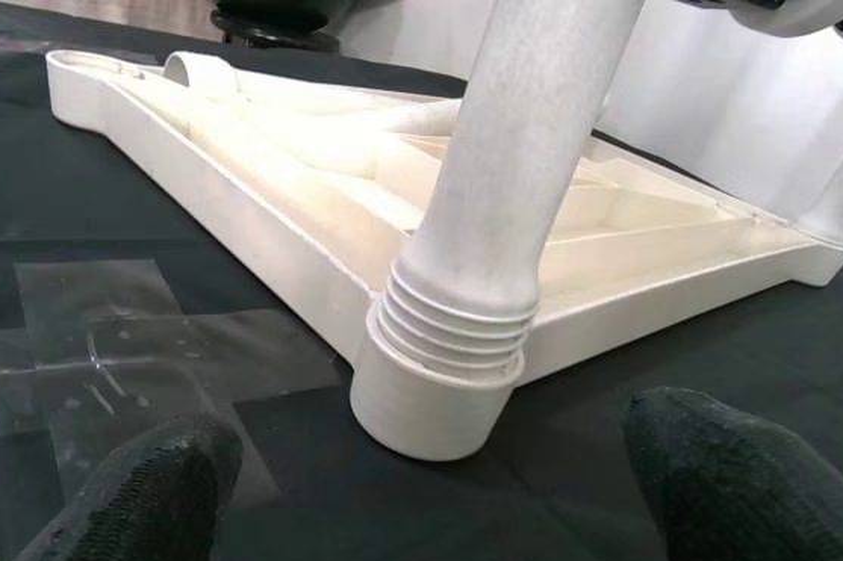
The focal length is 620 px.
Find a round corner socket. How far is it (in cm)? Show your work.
Pixel: (426, 415)
Endpoints: (355, 369), (500, 415)
Size in the image = sqrt((500 - 355)^2 + (415 - 369)^2) = 152 px
True size ≈ 5.2 cm
Distance from the camera = focal length * true size / size in the image = 620 * 5.2 / 152 = 21.2 cm
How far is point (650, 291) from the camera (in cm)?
30.2
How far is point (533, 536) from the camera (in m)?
0.201
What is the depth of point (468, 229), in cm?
17.3
